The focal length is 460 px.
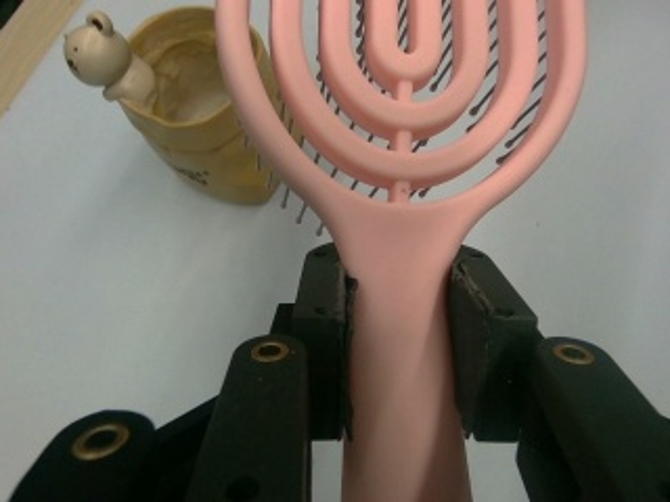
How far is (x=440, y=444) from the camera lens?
3.35 inches

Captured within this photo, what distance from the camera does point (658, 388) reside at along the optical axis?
0.637 feet

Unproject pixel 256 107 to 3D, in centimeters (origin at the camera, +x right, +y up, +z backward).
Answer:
(-1.6, 2.9, -9.4)

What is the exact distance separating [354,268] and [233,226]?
0.185 metres

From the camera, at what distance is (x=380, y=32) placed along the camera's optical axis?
97mm

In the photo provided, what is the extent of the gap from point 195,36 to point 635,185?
0.239 meters

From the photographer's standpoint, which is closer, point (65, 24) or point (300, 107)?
point (300, 107)

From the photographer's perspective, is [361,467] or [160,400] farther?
[160,400]

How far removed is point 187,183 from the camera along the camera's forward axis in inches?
11.18

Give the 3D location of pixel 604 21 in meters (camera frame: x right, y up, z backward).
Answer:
(0.163, 0.139, -0.267)

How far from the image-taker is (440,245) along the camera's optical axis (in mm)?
94

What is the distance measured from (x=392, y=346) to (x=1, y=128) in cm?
36.7

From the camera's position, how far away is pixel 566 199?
23.3cm

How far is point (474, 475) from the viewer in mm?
197

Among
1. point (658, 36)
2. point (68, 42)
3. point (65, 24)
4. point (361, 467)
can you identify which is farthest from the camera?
point (65, 24)

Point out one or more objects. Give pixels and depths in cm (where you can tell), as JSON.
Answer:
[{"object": "small tan pot", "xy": [197, 113]}, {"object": "pink handle", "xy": [403, 344], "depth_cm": 8.9}]

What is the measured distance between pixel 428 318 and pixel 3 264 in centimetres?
30.0

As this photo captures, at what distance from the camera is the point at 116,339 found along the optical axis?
255 mm
